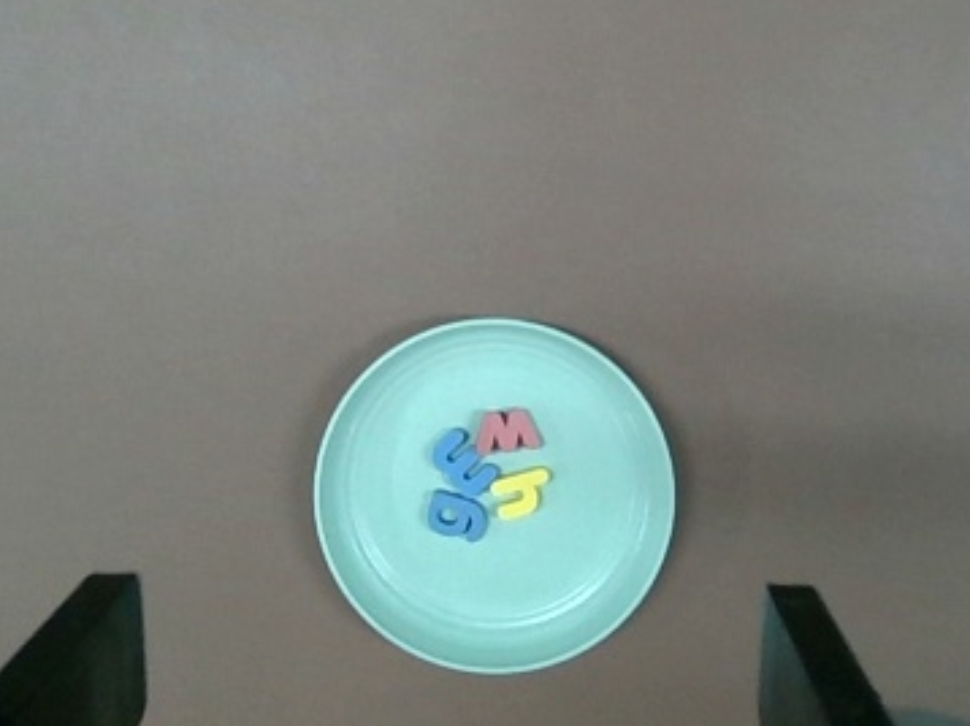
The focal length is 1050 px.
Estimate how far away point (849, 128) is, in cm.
59.7
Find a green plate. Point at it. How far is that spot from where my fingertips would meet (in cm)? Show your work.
Where the fingertips would meet: pixel (454, 636), depth ≈ 16.4 cm
Green plate: pixel (508, 600), depth ≈ 60.1 cm
Forward = object depth - fingertip depth = 60.1 - 16.4 = 43.7 cm
Right of the fingertips ≈ 0.3 cm
Down from the fingertips ≈ 14.4 cm
Straight-line distance = √(forward² + right² + down²) = √(43.7² + 0.3² + 14.4²) = 46.0 cm
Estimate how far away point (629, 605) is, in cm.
58.2
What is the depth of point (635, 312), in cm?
60.1
